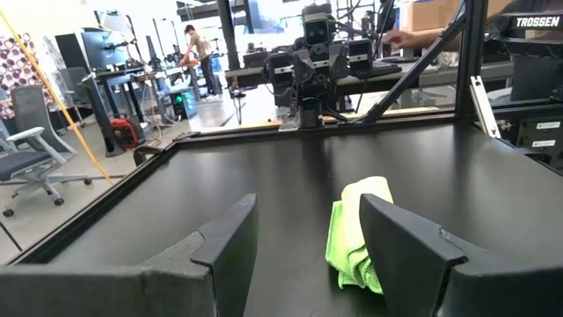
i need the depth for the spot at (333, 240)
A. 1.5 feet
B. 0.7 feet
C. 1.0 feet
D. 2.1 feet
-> C
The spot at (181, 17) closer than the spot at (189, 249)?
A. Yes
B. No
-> B
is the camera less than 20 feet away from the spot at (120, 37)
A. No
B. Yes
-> B
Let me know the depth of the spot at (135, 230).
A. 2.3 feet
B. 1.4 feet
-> B
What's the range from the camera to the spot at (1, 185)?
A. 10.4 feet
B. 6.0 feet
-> A
